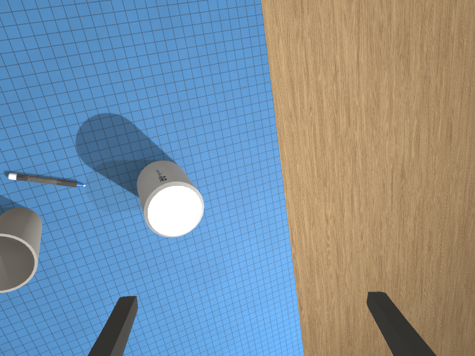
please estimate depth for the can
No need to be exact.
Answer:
387 mm
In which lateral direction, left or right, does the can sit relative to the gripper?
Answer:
left
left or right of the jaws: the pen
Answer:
left
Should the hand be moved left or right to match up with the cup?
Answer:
left
